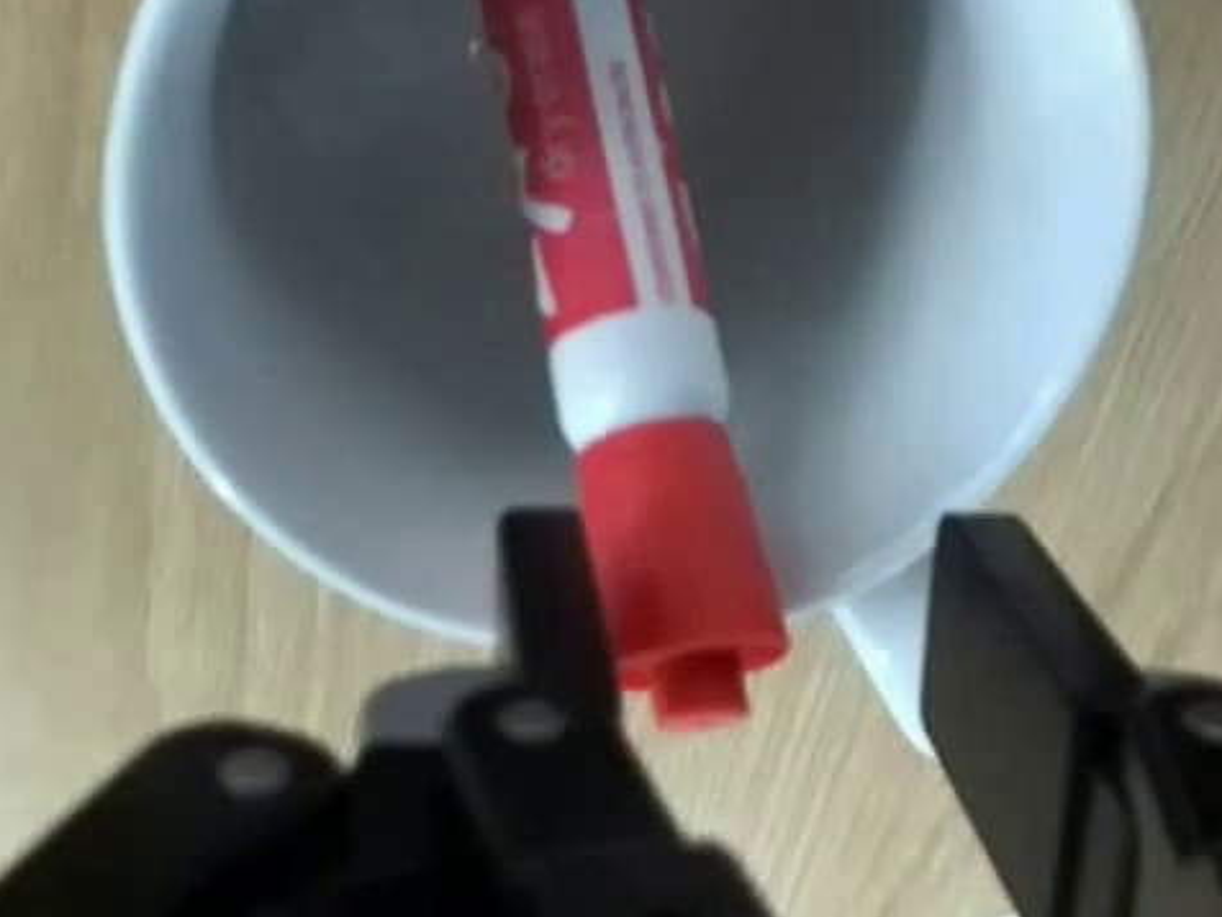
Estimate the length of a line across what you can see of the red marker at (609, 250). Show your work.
Physical size ~ 1.6 cm
Endpoints: (535, 266), (693, 232)
Size in the image = sqrt((693 - 535)**2 + (266 - 232)**2) = 162 px
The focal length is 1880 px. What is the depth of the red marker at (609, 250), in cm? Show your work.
Depth = focal length * physical size / size in the image = 1880 * 1.6 / 162 = 18.6 cm
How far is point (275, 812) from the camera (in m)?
0.12
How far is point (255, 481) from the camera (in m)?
0.18
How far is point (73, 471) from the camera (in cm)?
28.5
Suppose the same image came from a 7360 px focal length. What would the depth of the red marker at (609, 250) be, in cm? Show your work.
Depth = focal length * physical size / size in the image = 7360 * 1.6 / 162 = 72.7 cm
